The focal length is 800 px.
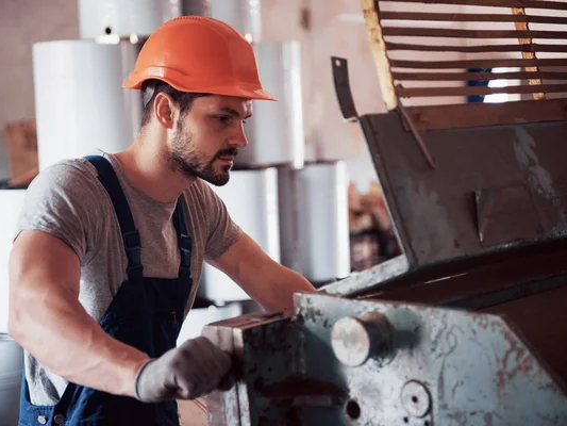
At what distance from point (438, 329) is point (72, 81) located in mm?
1915

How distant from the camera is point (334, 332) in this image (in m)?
1.08

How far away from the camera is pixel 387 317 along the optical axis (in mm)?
1068

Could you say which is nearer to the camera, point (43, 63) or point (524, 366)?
point (524, 366)

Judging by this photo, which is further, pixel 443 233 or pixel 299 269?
pixel 299 269

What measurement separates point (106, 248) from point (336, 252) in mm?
1676

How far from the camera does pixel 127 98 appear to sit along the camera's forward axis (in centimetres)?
265

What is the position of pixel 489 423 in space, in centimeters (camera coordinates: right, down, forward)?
(26, 27, 101)

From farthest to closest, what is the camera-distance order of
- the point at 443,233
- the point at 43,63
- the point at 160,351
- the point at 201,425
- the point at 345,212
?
the point at 345,212 > the point at 43,63 > the point at 201,425 > the point at 160,351 > the point at 443,233

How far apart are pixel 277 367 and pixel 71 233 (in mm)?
555

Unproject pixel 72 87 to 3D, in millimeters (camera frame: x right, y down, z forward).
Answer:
(-692, -410, 2623)

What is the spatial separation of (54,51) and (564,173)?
1820mm

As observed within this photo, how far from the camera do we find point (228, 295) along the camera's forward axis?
9.08ft

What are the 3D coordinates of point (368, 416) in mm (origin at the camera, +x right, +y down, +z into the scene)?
(119, 284, 1114)

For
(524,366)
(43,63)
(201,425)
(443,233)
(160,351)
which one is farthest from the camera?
(43,63)

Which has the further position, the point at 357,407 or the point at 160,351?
the point at 160,351

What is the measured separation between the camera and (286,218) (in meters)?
3.09

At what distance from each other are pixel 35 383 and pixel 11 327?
0.36m

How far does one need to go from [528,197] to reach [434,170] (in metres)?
0.20

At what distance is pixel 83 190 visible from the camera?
62.2 inches

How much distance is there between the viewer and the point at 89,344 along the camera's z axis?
127cm

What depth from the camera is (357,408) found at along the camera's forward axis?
113 centimetres

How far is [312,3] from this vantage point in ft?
20.3
